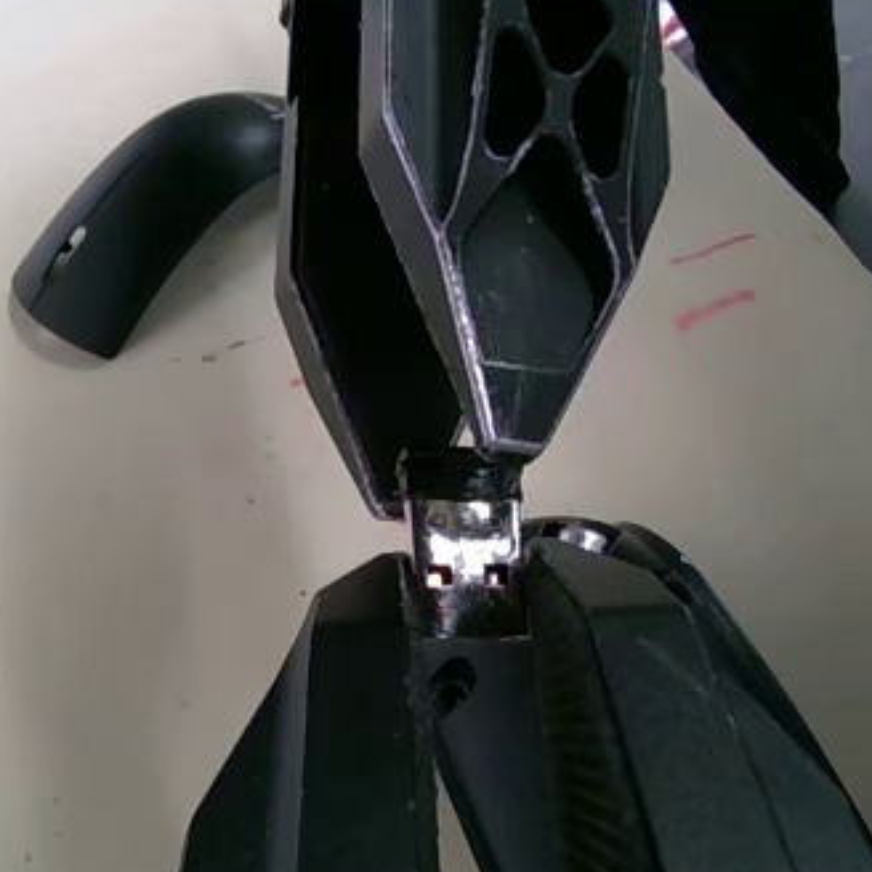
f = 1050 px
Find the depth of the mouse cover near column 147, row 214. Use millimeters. 294 millimeters
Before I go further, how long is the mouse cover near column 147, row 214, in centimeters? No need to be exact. 10 centimeters
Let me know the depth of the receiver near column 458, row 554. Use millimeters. 101 millimeters
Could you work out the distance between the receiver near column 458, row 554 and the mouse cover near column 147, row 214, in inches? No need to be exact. 9 inches
